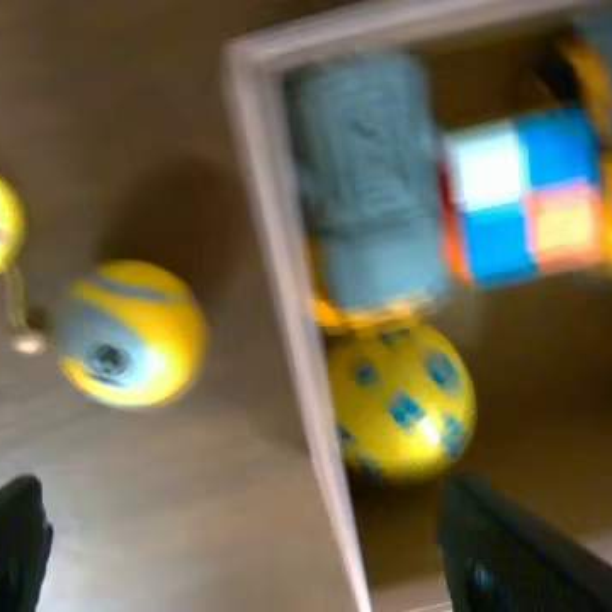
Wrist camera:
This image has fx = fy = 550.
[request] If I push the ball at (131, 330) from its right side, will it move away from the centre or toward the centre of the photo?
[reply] away from the centre
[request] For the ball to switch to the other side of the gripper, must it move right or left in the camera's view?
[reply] right
